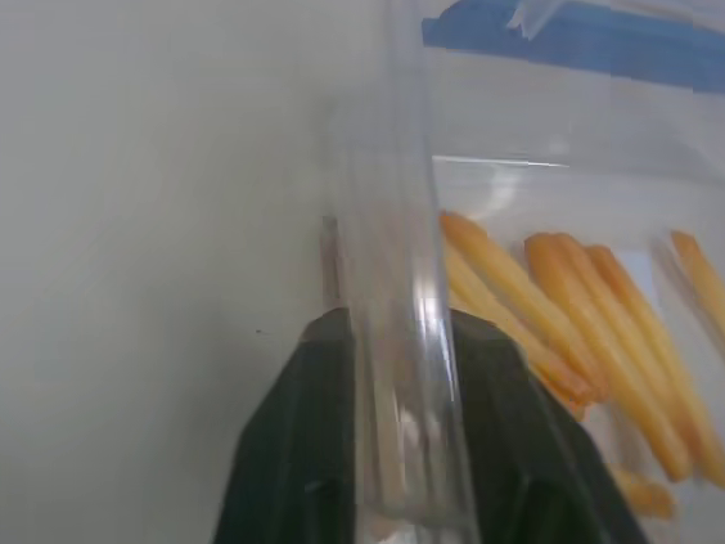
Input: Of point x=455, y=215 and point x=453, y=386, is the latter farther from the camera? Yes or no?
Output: no
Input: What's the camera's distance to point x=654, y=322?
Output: 0.145m
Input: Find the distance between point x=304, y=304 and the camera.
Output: 0.123m
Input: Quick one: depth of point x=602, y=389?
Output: 0.138m
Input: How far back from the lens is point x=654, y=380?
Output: 0.140m
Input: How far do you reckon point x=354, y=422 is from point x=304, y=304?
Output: 0.062m
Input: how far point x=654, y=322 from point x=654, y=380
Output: 0.017m
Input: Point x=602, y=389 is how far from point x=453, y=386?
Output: 0.084m
